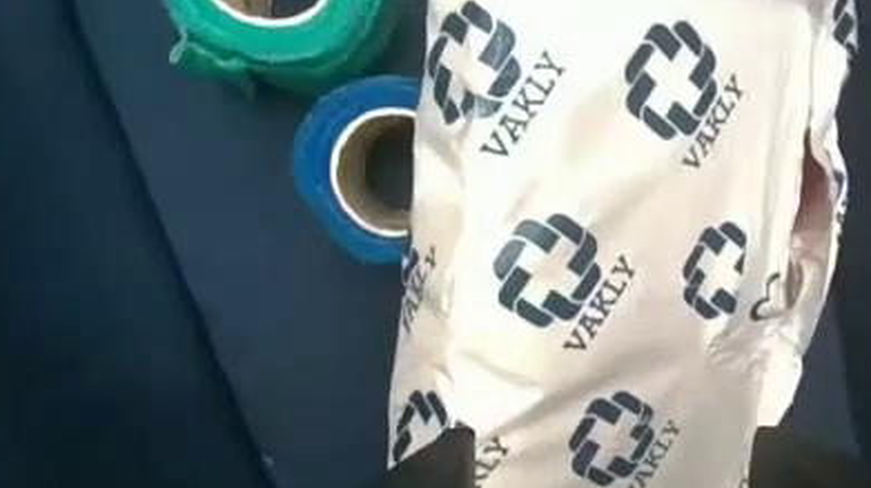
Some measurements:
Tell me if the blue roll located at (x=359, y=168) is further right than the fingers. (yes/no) no
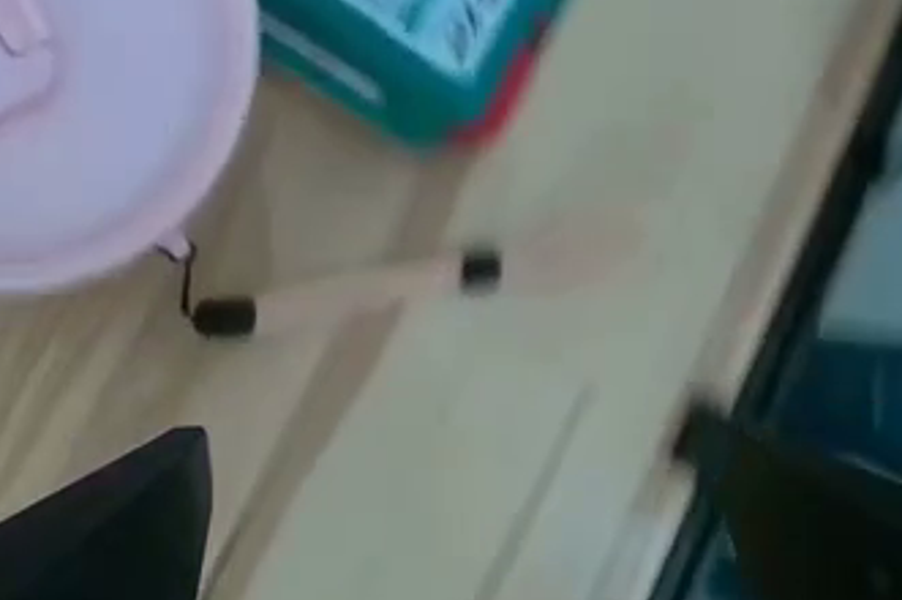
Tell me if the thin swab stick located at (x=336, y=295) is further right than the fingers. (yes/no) no
